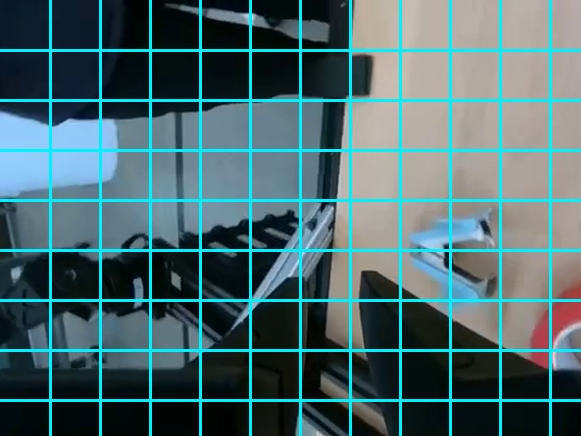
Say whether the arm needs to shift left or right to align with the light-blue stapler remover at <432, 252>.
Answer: right
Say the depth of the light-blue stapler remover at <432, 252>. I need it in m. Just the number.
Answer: 0.222
